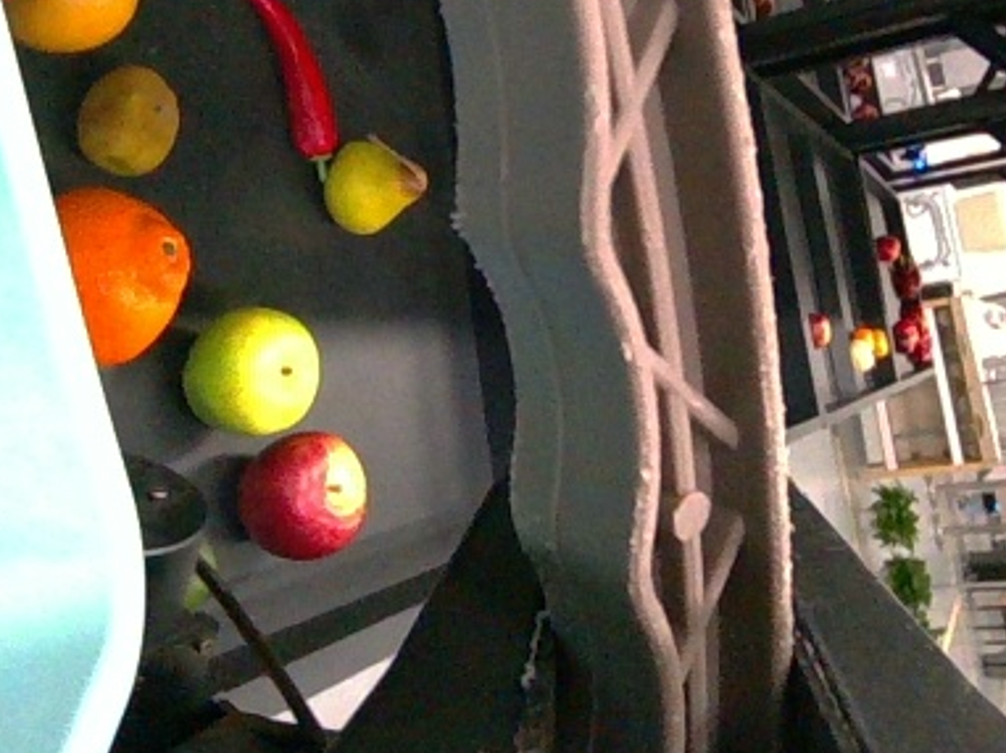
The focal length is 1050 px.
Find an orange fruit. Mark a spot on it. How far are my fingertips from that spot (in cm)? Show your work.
Where the fingertips would meet: at (624, 445), depth ≈ 10.2 cm
Orange fruit: at (127, 254), depth ≈ 53.0 cm
Ahead = object depth − fingertip depth = 53.0 − 10.2 = 42.8 cm
Right of the fingertips ≈ -21.4 cm
Down from the fingertips ≈ -0.6 cm
Distance = √(ahead² + right² + down²) = √(42.8² + (-21.4)² + (-0.6)²) = 47.9 cm
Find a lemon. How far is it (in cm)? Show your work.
Position in the image: (127, 114)
Opposite edges: (127, 67), (127, 175)
Apparent span = 175 − 67 = 108 px
True span ≈ 6.3 cm
Distance from the camera = focal length × true span ÷ apparent span = 1050 × 6.3 ÷ 108 = 61.2 cm
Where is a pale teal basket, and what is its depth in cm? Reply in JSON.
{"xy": [11, 614], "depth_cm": 23.3}
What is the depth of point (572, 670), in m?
0.07
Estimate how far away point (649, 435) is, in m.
0.06
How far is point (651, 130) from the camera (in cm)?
6.7
